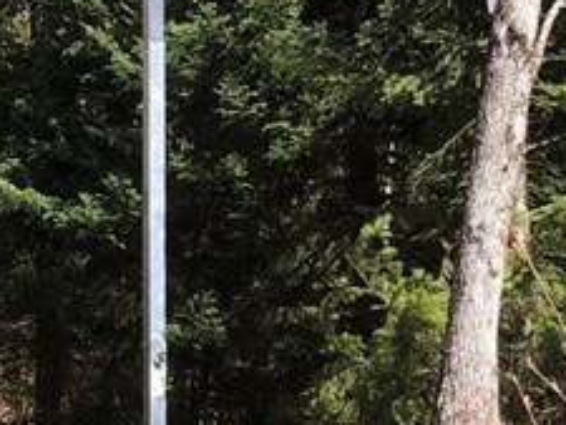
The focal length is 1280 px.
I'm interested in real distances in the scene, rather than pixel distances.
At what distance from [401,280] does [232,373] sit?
4.10m

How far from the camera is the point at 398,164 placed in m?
10.0

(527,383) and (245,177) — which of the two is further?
(245,177)

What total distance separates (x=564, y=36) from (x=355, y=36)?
1.72 m

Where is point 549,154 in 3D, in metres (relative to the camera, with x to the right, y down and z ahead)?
(1.62, -0.35, 8.17)

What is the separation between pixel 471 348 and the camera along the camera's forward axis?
417 centimetres

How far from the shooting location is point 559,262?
24.8 feet

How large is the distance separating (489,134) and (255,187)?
21.3 ft

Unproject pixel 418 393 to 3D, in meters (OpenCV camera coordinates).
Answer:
(0.77, 1.04, 7.51)

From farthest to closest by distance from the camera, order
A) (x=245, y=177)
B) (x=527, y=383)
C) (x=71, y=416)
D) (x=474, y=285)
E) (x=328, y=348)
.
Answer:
(x=71, y=416) → (x=245, y=177) → (x=328, y=348) → (x=527, y=383) → (x=474, y=285)

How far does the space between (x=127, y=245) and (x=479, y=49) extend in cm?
460

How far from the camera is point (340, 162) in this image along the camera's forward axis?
10210 mm

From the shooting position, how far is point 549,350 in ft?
23.6

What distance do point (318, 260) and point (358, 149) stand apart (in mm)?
910

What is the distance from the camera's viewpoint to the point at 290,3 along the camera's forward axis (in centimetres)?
1011

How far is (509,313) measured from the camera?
22.7ft

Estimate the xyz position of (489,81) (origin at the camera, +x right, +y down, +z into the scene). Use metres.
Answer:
(0.67, -0.43, 4.33)

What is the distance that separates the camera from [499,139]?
427cm

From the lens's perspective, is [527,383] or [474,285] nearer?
[474,285]

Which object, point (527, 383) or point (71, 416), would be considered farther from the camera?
point (71, 416)

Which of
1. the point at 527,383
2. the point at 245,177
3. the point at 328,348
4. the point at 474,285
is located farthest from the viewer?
the point at 245,177

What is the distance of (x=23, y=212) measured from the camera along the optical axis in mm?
12000

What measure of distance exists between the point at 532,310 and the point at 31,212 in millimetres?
6136
